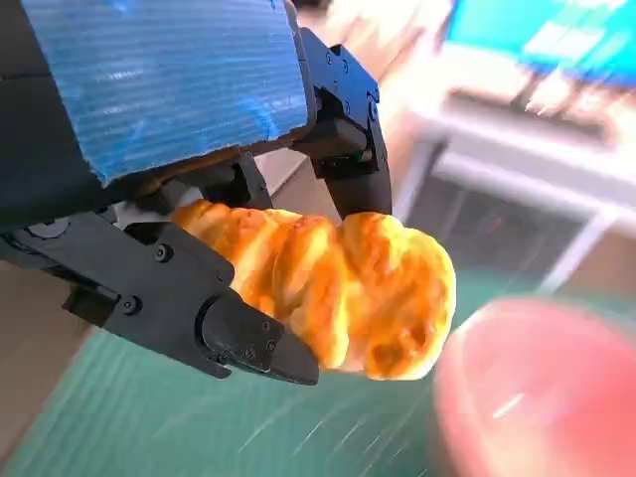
Find the distance between the spot at (623, 349) and the camera. (in mm) Reply in plain English.
Relative to the camera, the spot at (623, 349) sits at a depth of 274 mm.
How far is the spot at (480, 325) from where the picture was taken, in mm? Reply in plain English.
The photo places the spot at (480, 325) at a depth of 271 mm.
depth of the spot at (87, 354)
(in mm) Reply in plain English.
Seen from the camera, the spot at (87, 354) lies at a depth of 289 mm.
